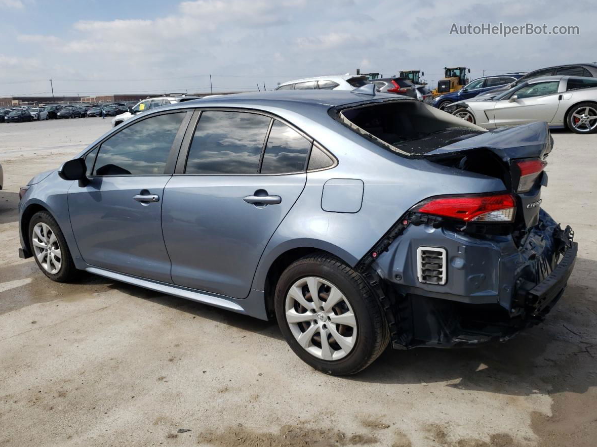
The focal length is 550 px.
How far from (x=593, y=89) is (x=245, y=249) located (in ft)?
40.2

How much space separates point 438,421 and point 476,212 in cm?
109

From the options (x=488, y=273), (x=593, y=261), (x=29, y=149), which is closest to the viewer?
(x=488, y=273)

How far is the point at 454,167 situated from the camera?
114 inches

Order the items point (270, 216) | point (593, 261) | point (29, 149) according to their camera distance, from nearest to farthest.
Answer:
point (270, 216) < point (593, 261) < point (29, 149)

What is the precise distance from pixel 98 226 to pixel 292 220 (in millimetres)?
1957

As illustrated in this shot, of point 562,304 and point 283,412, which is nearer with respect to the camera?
point 283,412

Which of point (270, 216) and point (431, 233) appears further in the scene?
point (270, 216)

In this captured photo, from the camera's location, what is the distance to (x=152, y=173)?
158 inches

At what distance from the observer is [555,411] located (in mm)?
2843

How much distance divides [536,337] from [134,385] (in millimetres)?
2593

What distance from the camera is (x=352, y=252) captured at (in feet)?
9.62

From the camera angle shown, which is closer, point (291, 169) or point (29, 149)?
point (291, 169)

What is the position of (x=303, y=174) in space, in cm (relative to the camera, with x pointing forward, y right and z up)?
(321, 3, 29)

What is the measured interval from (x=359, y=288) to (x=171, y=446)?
1.24m

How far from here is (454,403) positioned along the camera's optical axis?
2.96 meters

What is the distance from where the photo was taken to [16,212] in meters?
8.25

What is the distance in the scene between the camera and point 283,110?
3449 mm

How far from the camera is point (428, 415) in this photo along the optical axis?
2859mm

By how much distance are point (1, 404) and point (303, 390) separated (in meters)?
1.75

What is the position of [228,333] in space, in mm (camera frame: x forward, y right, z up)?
(3902, -505, -792)

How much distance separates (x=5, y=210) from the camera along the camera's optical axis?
8.42m

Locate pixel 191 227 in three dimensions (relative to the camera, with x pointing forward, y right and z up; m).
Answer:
(3.68, -0.72, -0.03)
